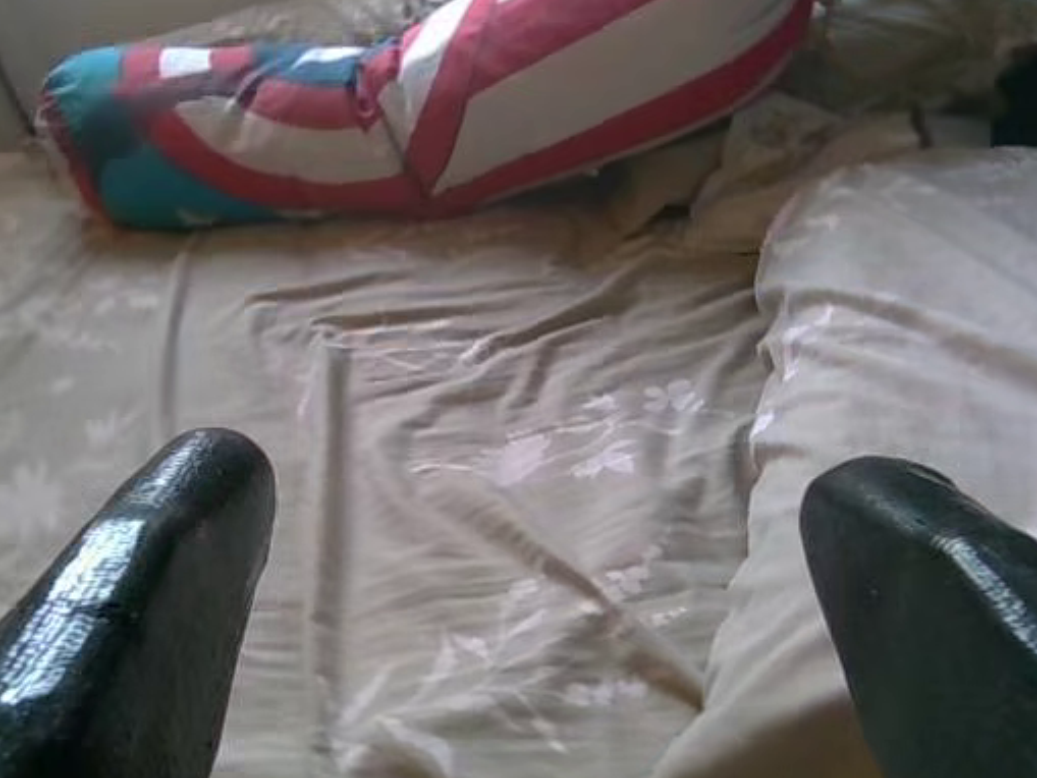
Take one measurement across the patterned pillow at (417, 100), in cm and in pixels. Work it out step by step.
Actual size ≈ 79.1 cm
Edge pixels: (72, 174), (807, 17)
Size in pixels = √((807 - 72)² + (174 - 17)²) = 752 px
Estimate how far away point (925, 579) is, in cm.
7.6
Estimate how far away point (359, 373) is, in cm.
70.3
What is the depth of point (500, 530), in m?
0.54
